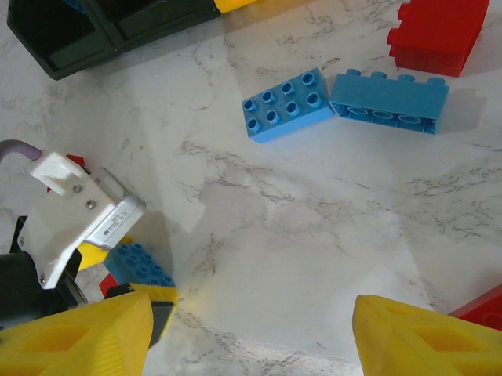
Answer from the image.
Question: If the blue brick @ (128, 262) is going to bump into the red lego @ (434, 38) by moving sideways, it has to move which way in the picture, left or right?
Answer: right

Question: If the blue brick @ (128, 262) and the blue lego @ (405, 103) traded places in a tray, with the blue brick @ (128, 262) moving to where the blue lego @ (405, 103) is, which way in the image would the blue brick @ (128, 262) move, left or right?
Answer: right

Question: Does the blue brick @ (128, 262) fail to be farther from the lens than the red lego @ (434, 38)?
Answer: no

